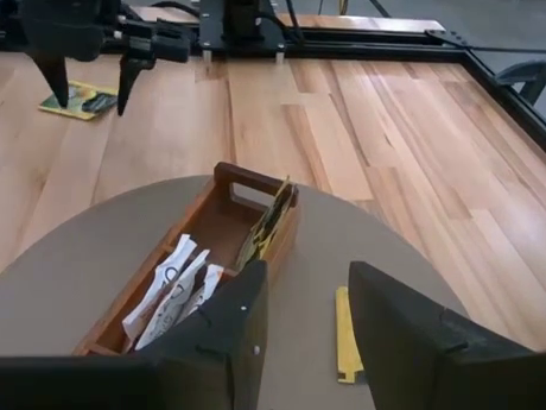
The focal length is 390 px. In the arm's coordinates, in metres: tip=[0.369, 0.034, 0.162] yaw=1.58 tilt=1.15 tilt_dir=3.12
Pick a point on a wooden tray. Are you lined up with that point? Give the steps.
Wooden tray: at (221, 216)
Where the gripper would land, going straight down: below the image
Offset right in the image ≈ -0.046 m
Offset up in the image ≈ 0.158 m
Image right, in the arm's axes = (cos(yaw), sin(yaw)) = (cos(1.58), sin(1.58)) = (-0.009, 1.000)
Image up, in the arm's axes = (-sin(yaw), cos(yaw)) = (-1.000, -0.009)
Move = offset right × image right + offset up × image up = -0.046 × (-0.009, 1.000) + 0.158 × (-1.000, -0.009) = (-0.158, -0.047) m
Target = tip + move = (0.369, 0.034) + (-0.158, -0.047) = (0.211, -0.013) m
Length of the move = √((-0.158)² + (-0.047)²) = 0.165 m
Lined up (within 0.02 m)? 0.165 ≥ 0.02, so no
